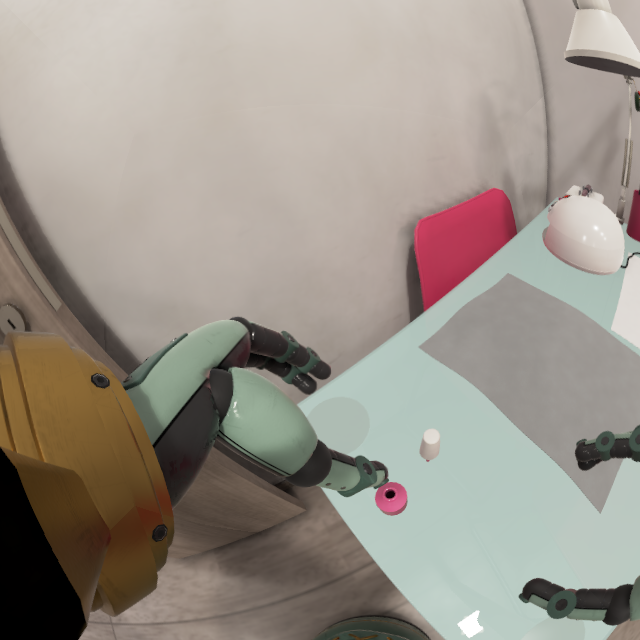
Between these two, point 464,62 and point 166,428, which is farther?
point 464,62

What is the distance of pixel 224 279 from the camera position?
0.444 meters

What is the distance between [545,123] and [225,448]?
1.529 meters

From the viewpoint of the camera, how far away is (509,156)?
58.0 centimetres

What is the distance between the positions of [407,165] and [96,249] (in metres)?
0.582

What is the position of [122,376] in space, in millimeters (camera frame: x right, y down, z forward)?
(-293, 84, 329)

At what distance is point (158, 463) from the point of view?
41 millimetres

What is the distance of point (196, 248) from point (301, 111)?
277 millimetres

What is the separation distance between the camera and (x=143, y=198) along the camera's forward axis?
318 mm

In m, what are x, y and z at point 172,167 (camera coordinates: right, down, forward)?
(-0.213, -0.221, 0.315)

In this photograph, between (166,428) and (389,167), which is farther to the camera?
(389,167)

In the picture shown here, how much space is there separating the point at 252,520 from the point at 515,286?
964mm

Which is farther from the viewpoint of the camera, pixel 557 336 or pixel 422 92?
pixel 422 92

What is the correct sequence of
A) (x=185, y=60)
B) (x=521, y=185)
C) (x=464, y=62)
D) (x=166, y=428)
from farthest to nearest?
(x=521, y=185) > (x=464, y=62) > (x=185, y=60) > (x=166, y=428)

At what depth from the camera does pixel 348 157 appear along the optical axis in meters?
0.422

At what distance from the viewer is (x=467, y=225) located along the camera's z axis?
57.2 cm

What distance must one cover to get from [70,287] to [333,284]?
19.43 inches

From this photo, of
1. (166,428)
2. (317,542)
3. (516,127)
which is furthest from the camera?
(317,542)

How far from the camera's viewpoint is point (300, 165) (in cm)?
39.8

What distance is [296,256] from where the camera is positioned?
48.2cm

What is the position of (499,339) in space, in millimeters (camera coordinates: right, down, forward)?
(261, 28, 340)

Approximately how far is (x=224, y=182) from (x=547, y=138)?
44.69 inches

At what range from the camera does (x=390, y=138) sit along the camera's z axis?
1.412 feet
